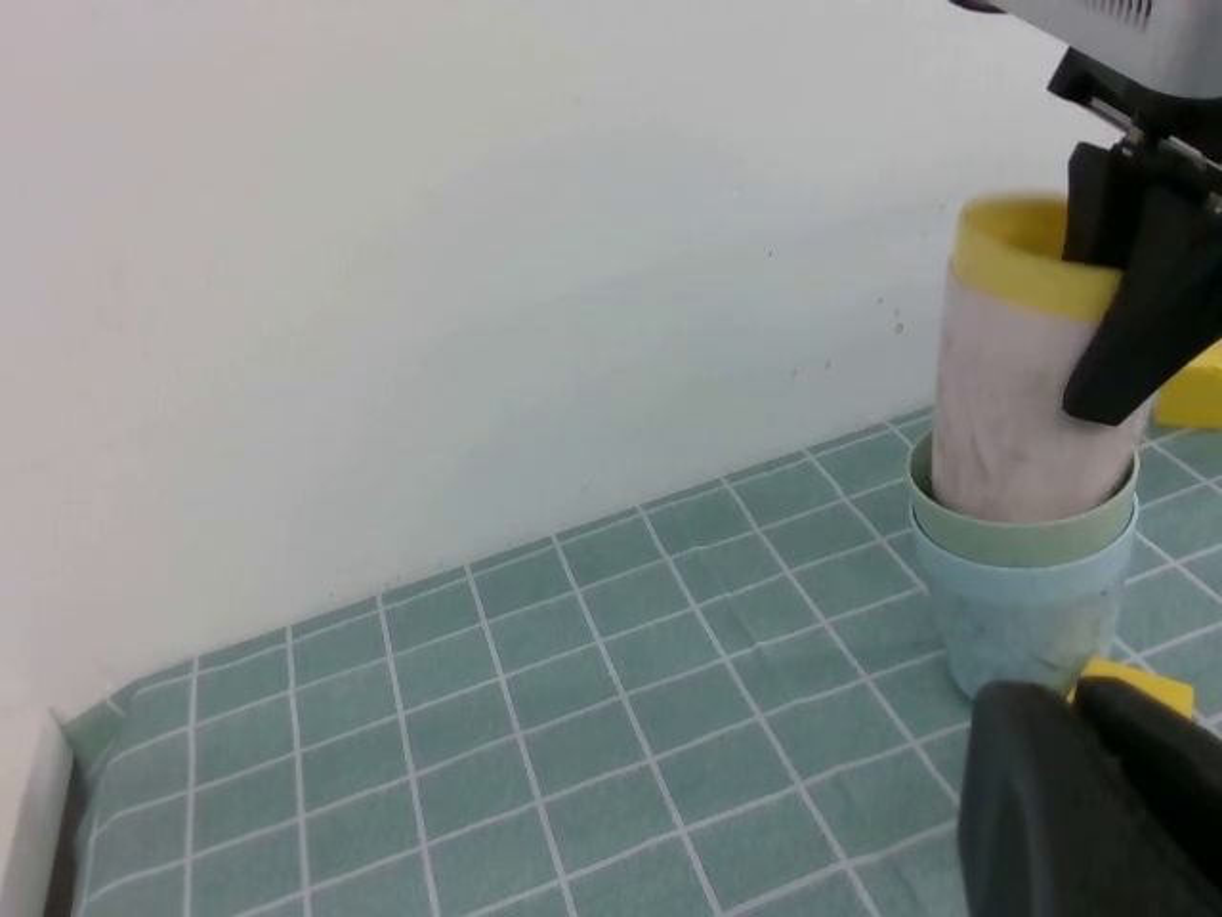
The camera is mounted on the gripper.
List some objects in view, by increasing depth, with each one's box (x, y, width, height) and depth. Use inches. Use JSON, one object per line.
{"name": "green cup", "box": [907, 434, 233, 133], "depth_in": 15.2}
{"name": "light blue cup", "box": [913, 499, 225, 198], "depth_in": 16.1}

